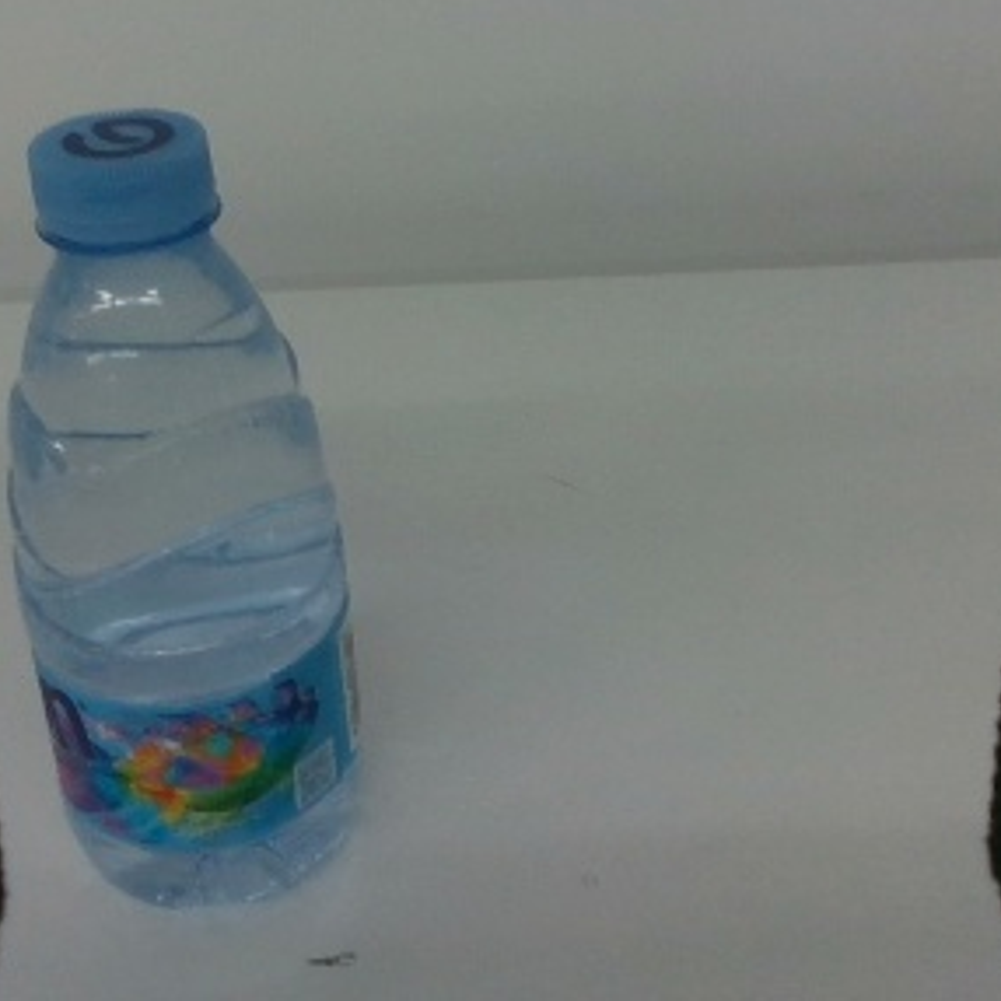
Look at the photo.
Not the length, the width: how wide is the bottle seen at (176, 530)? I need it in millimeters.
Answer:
Best guess: 59 millimeters.
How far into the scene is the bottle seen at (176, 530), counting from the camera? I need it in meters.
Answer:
Somewhere near 0.289 meters.
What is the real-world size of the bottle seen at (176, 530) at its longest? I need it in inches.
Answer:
I'd put the bottle seen at (176, 530) at 6.3 inches.
